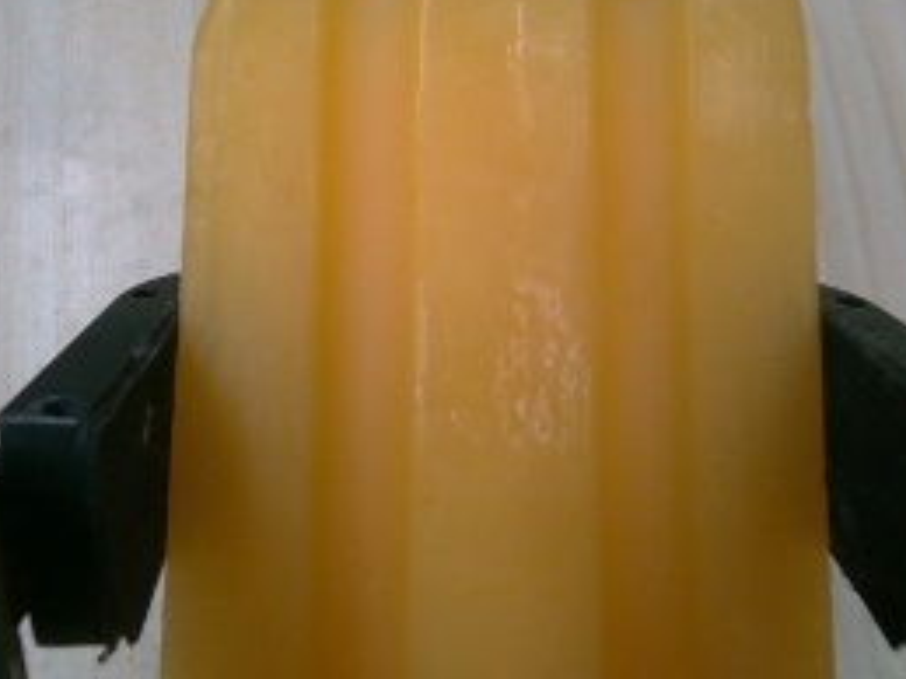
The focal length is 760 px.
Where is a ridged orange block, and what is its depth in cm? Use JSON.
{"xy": [498, 428], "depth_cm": 7.5}
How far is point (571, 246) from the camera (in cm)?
7.8
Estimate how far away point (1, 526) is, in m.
0.063
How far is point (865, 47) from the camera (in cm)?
21.0
